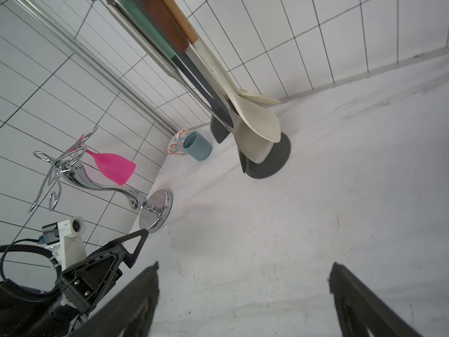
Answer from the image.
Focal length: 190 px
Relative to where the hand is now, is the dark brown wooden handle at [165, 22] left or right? left
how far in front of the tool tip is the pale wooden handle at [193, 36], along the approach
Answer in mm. around 269 millimeters
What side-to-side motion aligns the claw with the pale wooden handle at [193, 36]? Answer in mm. 79 millimeters to the left
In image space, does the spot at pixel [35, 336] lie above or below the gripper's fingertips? below
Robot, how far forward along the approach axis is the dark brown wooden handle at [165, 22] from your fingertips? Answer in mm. around 251 millimeters
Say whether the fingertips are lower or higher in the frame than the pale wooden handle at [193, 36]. lower
